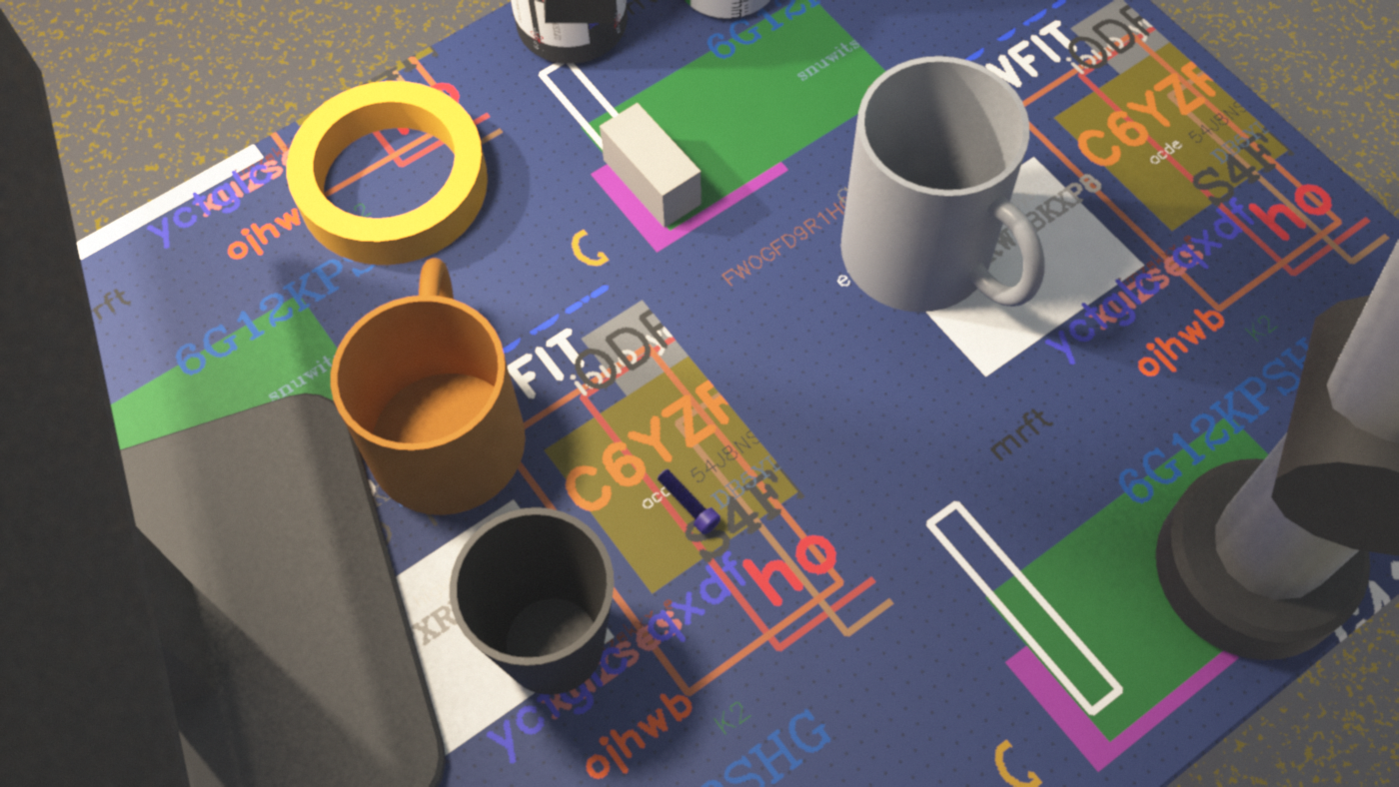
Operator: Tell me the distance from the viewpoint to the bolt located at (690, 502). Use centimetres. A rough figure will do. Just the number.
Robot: 71
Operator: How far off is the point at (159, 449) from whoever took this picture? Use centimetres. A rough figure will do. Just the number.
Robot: 73
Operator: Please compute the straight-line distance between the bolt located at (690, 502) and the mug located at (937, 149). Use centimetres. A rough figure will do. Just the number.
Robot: 23
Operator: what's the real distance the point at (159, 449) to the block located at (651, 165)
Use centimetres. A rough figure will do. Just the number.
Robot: 29
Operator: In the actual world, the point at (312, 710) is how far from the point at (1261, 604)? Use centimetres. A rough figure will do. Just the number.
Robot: 43
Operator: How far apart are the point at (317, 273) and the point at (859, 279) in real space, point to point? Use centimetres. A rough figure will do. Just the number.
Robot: 29
